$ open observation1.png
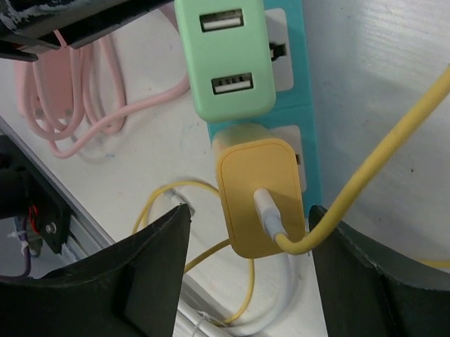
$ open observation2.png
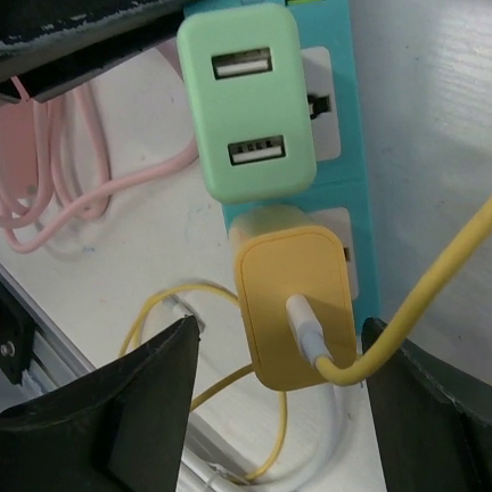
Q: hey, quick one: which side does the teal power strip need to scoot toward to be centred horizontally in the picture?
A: Left.
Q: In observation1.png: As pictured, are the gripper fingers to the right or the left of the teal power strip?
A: Left.
